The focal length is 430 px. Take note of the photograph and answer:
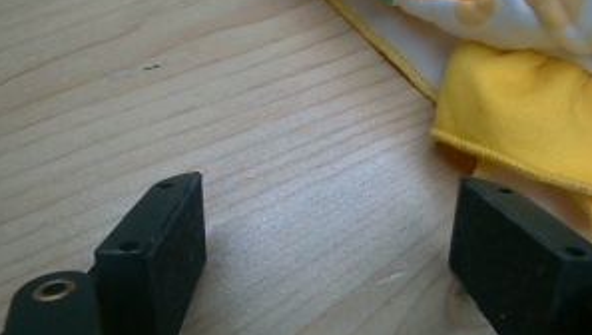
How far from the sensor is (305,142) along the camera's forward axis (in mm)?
123

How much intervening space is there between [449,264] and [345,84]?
6.1 centimetres

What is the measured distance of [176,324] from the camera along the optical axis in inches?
2.87

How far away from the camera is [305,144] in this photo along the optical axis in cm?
12.3

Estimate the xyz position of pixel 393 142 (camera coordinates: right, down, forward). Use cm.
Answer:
(2.8, -0.7, 12.4)

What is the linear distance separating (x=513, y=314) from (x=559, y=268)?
0.015 meters

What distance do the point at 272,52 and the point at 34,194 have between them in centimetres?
8.1

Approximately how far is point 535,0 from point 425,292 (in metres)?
0.071

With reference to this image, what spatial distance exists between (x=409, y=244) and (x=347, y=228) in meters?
0.016

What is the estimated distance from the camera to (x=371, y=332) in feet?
0.319

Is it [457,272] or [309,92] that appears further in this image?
[309,92]

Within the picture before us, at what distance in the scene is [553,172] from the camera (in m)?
0.099

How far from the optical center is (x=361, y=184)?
0.117 metres

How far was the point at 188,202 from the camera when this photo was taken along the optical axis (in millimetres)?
82

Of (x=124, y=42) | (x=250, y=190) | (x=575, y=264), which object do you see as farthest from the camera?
(x=124, y=42)

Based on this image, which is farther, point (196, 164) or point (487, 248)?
point (196, 164)

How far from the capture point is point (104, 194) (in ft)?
0.370

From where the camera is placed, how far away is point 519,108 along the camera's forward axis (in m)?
0.104

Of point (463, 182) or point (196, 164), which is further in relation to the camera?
point (196, 164)

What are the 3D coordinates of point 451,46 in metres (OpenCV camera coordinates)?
(0.044, -0.034, 0.125)

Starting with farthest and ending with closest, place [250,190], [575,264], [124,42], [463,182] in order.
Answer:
[124,42], [250,190], [463,182], [575,264]

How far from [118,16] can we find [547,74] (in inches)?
5.24

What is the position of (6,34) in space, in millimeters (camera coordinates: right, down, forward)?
(-97, -44, 142)
